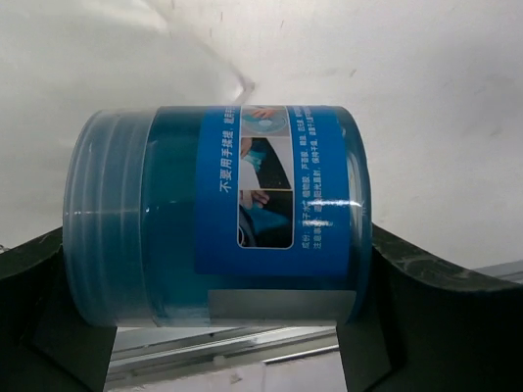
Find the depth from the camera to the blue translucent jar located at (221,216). I'd estimate 8.2 cm.
